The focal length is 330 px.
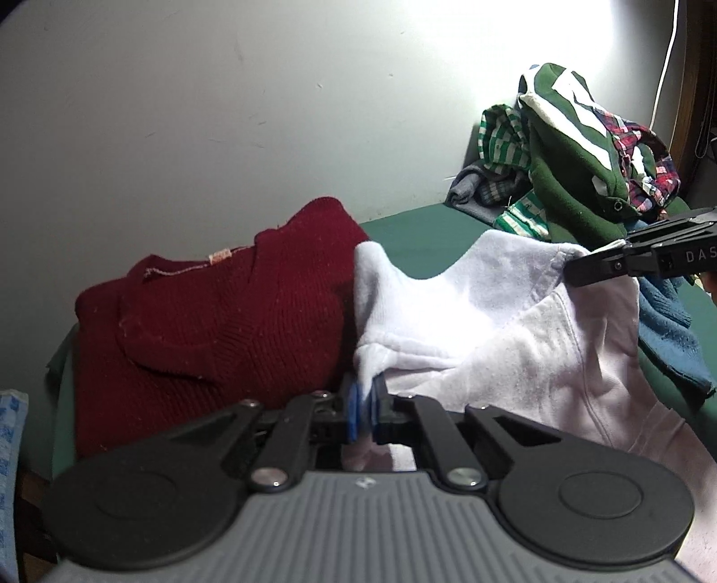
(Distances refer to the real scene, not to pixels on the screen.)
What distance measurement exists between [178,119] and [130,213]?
0.356 feet

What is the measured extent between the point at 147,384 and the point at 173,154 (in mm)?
225

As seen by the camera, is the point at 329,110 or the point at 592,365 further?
the point at 329,110

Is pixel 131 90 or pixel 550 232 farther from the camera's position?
pixel 550 232

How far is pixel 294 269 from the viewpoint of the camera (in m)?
0.26

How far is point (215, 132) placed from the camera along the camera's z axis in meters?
0.28

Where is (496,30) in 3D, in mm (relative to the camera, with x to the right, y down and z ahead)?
(176, -374, 330)

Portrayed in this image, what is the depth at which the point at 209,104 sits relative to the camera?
25.7 centimetres

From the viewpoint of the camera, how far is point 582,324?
186 mm

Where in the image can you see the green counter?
[430, 233]

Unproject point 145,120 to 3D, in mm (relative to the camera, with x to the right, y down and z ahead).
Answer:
(-213, -170, 232)

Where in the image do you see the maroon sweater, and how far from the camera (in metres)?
(215,314), 0.215 metres

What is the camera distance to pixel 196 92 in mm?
243

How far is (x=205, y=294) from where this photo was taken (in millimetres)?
243

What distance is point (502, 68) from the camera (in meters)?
0.37

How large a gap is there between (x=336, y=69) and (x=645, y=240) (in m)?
0.33

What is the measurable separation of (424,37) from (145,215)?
374 millimetres

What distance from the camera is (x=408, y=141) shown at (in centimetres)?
39.0

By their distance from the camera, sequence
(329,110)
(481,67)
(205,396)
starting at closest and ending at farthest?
(205,396) → (329,110) → (481,67)
